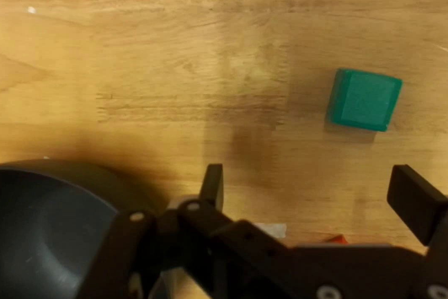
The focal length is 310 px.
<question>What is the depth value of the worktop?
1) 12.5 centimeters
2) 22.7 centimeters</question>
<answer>2) 22.7 centimeters</answer>
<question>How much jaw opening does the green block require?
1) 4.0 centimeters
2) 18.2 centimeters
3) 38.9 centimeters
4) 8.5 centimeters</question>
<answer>1) 4.0 centimeters</answer>
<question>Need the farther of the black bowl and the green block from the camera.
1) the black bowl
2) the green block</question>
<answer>1) the black bowl</answer>
